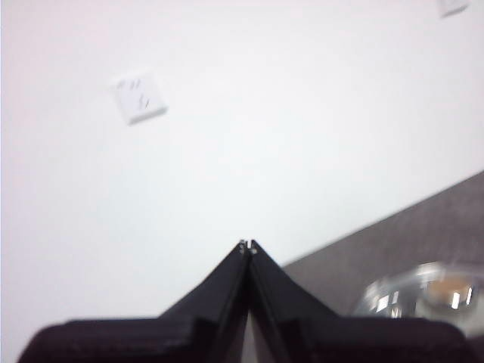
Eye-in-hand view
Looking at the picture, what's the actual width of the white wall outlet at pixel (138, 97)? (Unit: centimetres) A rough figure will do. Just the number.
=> 9
